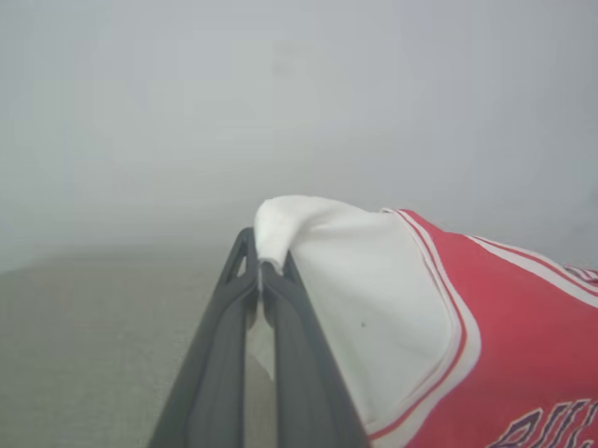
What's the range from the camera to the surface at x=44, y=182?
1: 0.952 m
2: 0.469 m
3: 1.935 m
2
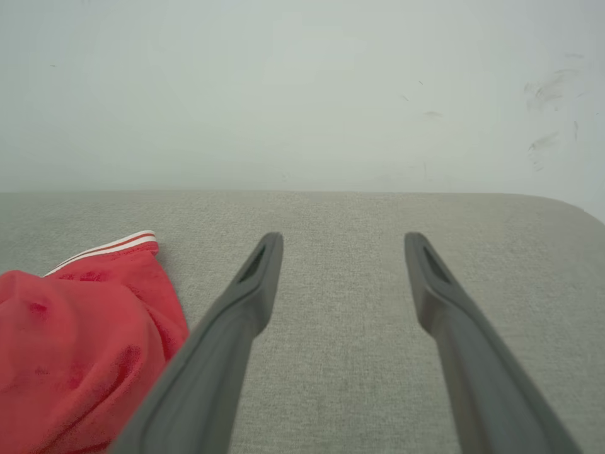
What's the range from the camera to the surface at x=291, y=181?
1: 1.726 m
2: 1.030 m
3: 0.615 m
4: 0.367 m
3
